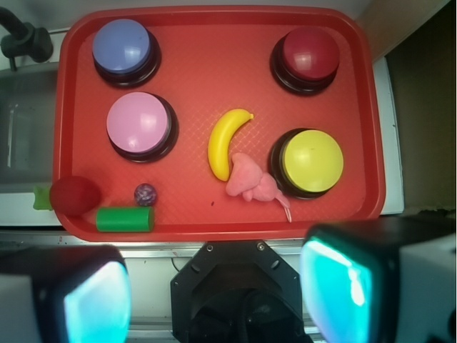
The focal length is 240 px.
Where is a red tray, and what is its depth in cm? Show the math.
Position in the image: (216, 48)
Edges: (55, 127), (378, 119)
Size in the image = √((378 - 55)² + (127 - 119)²) = 323 px
Physical size ≈ 40.2 cm
Distance = focal length · physical size / size in the image = 240 · 40.2 / 323 = 29.9 cm
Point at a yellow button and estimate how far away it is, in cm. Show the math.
Position in the image: (313, 163)
Edges: (313, 130), (313, 191)
Size in the image = 191 - 130 = 61 px
Physical size ≈ 6.9 cm
Distance = focal length · physical size / size in the image = 240 · 6.9 / 61 = 27.1 cm
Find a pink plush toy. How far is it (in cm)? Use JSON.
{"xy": [248, 181], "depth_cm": 25.7}
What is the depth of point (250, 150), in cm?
29.6
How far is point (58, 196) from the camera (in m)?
0.25
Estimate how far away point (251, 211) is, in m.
0.29
